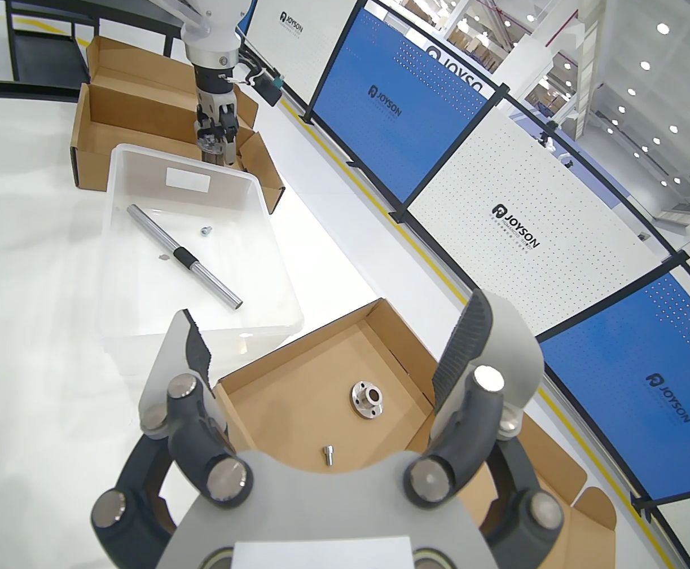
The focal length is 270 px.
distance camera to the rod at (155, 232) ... 36.8 centimeters
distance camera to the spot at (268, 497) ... 5.6 centimeters
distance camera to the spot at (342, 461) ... 32.9 centimeters
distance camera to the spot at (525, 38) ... 253.2 centimeters
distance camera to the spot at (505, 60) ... 266.3 centimeters
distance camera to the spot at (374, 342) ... 47.3 centimeters
